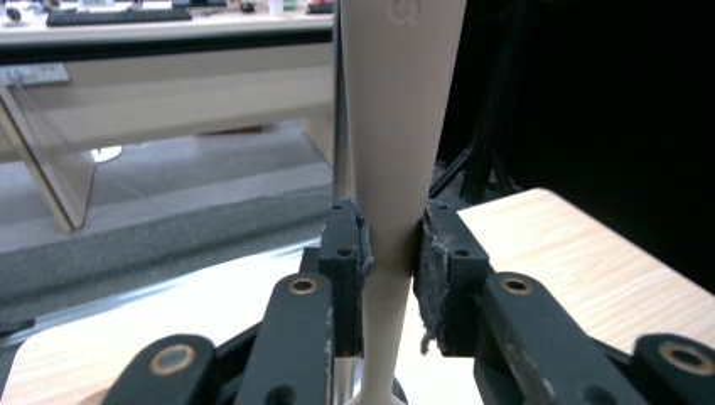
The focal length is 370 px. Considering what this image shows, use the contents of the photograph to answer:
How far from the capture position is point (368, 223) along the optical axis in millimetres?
93

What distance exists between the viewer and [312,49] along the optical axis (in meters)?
1.28

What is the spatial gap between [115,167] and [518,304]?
185.3 cm

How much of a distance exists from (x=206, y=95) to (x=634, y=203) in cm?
131.0

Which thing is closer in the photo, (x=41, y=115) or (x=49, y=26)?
(x=49, y=26)

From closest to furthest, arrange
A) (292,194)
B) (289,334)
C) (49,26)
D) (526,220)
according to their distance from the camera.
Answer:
(289,334), (526,220), (49,26), (292,194)

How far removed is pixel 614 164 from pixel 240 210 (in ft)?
4.03

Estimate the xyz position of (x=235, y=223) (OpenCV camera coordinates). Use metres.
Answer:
(-0.450, 0.076, 1.343)

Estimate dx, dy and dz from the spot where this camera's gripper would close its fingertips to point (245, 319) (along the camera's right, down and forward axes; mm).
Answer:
(-141, 129, 313)

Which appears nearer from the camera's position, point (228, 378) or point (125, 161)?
point (228, 378)

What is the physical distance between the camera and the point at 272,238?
1299 mm

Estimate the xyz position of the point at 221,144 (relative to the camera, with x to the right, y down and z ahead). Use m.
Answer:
(-0.665, -0.286, 1.786)

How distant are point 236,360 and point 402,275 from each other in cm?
5.5

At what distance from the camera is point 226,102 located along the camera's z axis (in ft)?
4.13

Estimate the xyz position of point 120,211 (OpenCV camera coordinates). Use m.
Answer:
(-0.878, 0.033, 1.347)

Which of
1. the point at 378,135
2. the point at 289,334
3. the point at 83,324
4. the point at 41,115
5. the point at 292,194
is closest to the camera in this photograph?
the point at 289,334

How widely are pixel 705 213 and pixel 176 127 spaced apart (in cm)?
148.7

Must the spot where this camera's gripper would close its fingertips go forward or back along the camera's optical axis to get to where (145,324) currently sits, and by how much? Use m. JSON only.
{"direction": "forward", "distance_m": 0.301}

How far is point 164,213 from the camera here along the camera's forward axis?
1.36 m

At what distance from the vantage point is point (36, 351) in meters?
0.38

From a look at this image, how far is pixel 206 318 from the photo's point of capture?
1.393ft

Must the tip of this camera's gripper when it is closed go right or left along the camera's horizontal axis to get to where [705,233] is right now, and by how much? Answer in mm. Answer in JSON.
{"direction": "right", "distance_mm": 776}

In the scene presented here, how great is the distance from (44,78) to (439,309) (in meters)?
1.35

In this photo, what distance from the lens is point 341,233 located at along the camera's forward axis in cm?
8.7

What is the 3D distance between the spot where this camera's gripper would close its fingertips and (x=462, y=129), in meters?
1.34

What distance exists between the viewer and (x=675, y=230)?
2.868 ft

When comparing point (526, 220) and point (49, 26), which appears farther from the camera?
point (49, 26)
